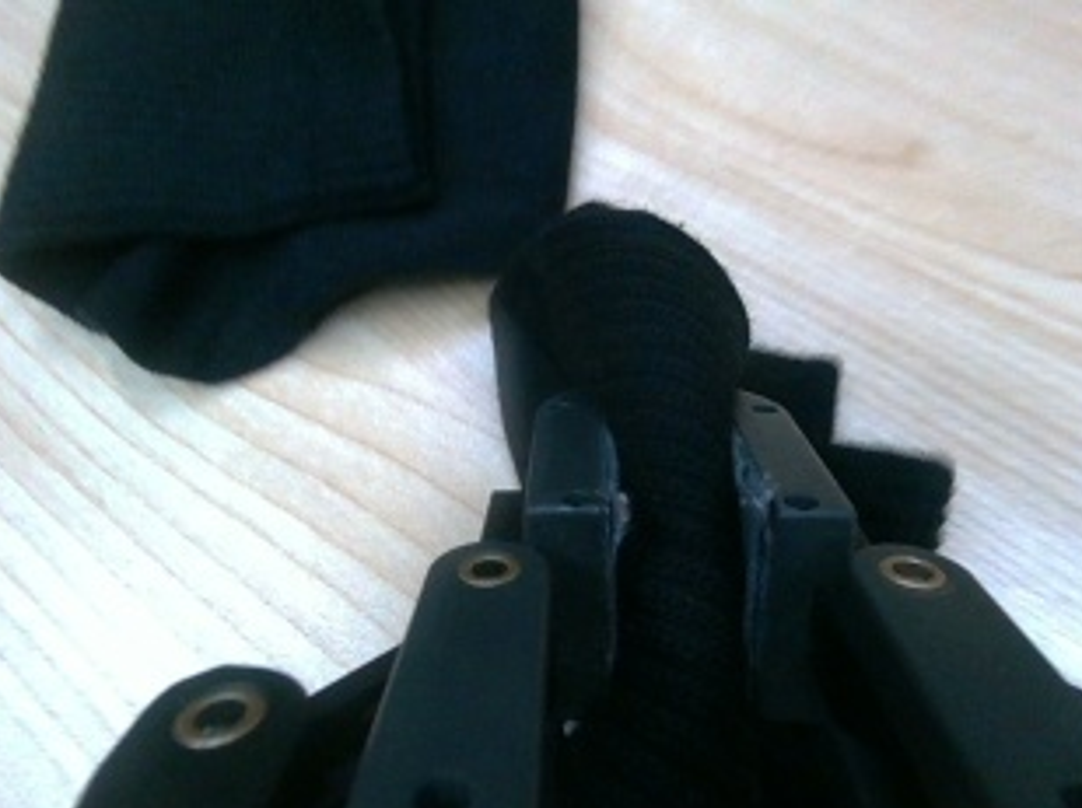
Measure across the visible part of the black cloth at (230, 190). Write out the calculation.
Real size ≈ 9.7 cm
Opposite edges: (5, 190), (565, 190)
Size in pixels = 565 − 5 = 560 px
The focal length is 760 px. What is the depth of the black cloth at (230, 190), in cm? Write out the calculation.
Distance from the camera = focal length × real size ÷ size in pixels = 760 × 9.7 ÷ 560 = 13.2 cm
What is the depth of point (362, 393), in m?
0.133
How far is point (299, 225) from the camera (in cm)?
13.2
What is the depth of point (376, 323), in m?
0.138
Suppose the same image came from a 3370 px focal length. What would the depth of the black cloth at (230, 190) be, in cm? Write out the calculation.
Distance from the camera = focal length × real size ÷ size in pixels = 3370 × 9.7 ÷ 560 = 58.4 cm
